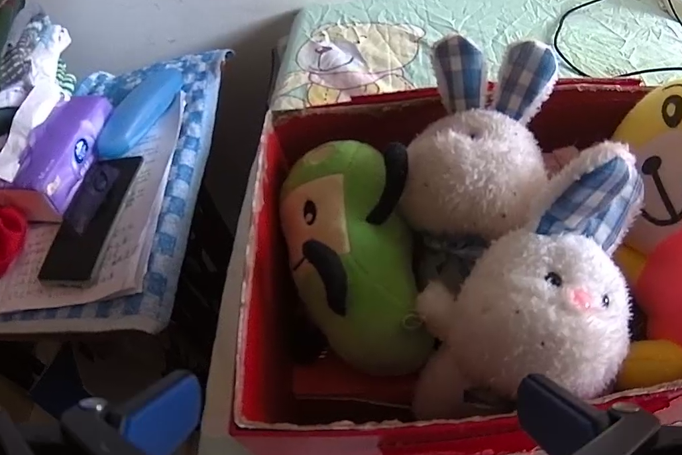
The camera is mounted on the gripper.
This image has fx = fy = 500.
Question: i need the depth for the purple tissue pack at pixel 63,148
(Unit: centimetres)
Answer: 44.7 centimetres

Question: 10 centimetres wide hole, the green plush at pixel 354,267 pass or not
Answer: yes

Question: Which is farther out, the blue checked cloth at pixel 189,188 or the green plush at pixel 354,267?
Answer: the blue checked cloth

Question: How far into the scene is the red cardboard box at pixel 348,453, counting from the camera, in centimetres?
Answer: 19.2 centimetres

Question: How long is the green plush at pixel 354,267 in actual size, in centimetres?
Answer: 12.3 centimetres

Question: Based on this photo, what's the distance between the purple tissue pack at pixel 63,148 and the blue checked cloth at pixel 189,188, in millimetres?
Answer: 155 millimetres

